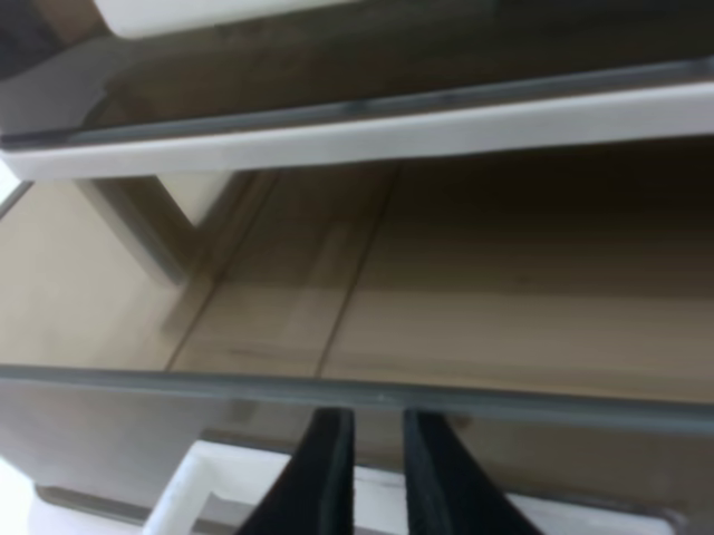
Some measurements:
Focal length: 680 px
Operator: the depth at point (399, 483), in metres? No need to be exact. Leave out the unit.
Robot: 0.13
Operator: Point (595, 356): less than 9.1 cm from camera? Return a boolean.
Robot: false
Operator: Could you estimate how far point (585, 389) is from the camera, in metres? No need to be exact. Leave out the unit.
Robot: 0.20
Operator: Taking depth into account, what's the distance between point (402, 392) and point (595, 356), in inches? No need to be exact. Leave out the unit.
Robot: 4
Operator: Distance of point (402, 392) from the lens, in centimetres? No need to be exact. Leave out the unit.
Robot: 12
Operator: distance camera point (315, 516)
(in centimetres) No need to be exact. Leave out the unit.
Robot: 8
